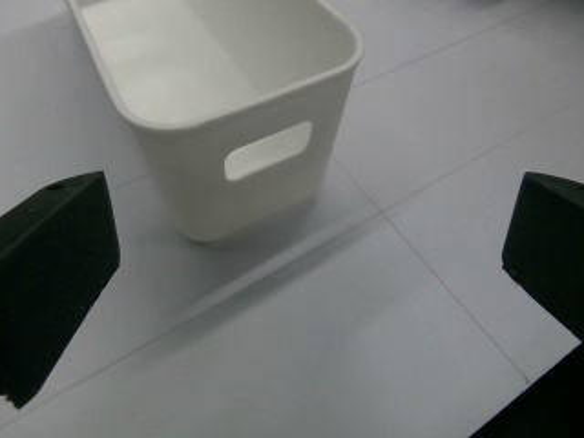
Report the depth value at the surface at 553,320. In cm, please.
19.7

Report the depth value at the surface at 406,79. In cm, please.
28.7

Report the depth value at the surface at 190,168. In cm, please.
15.0

